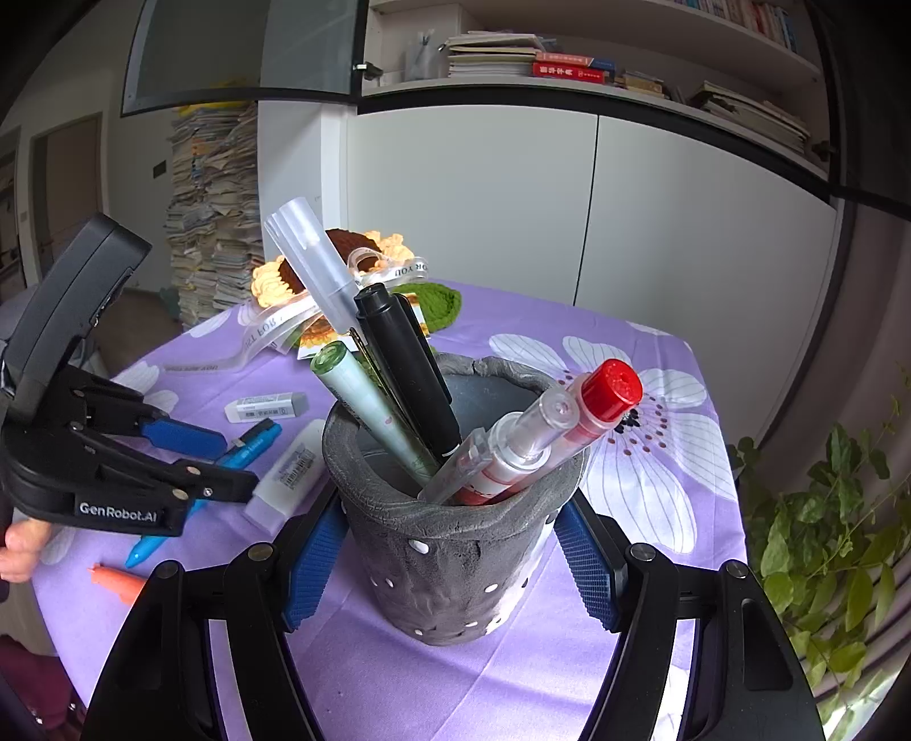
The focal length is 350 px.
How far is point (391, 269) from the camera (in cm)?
35.1
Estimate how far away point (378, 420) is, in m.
0.082
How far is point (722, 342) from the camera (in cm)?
53.4
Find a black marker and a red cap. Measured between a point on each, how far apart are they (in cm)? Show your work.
Black marker: at (397, 343), depth ≈ 7.5 cm
Red cap: at (612, 389), depth ≈ 5.7 cm
Difference in the image plane ≈ 4.1 cm
Depth difference = 7.5 - 5.7 = 1.8 cm
Distance = √(difference in the image plane² + depth difference²) = √(4.1² + 1.8²) = 4.5 cm
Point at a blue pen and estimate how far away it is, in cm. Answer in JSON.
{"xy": [242, 456], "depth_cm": 18.4}
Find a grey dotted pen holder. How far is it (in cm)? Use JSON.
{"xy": [447, 572], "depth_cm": 7.7}
